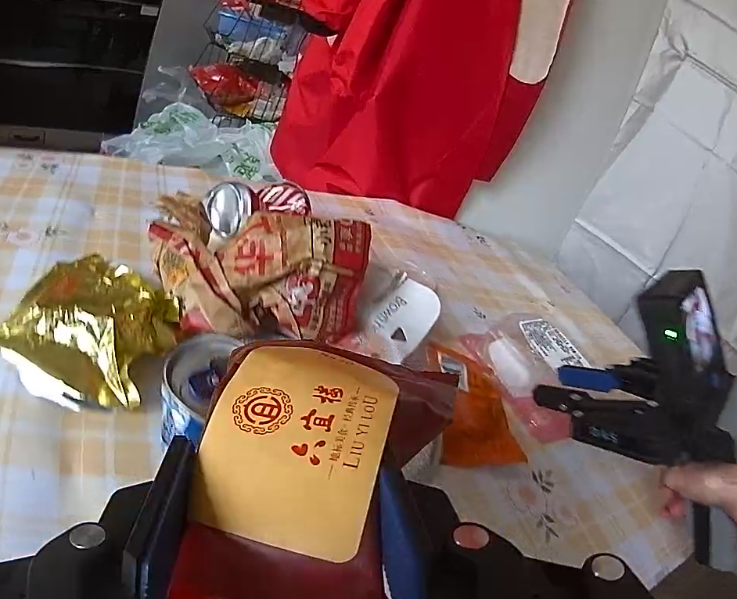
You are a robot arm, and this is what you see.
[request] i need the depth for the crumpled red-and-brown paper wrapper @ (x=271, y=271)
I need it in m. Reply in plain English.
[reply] The camera is separated from the crumpled red-and-brown paper wrapper @ (x=271, y=271) by 0.294 metres.
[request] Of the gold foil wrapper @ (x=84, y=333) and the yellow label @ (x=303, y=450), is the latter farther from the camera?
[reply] no
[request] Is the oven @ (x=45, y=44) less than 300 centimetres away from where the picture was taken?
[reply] yes
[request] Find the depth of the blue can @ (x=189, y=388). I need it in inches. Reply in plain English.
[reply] From the lens, the blue can @ (x=189, y=388) is about 9.0 inches away.
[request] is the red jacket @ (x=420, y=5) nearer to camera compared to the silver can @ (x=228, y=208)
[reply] no
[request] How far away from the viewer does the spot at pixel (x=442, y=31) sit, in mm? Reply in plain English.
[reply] In camera coordinates, the spot at pixel (x=442, y=31) has a depth of 577 millimetres.
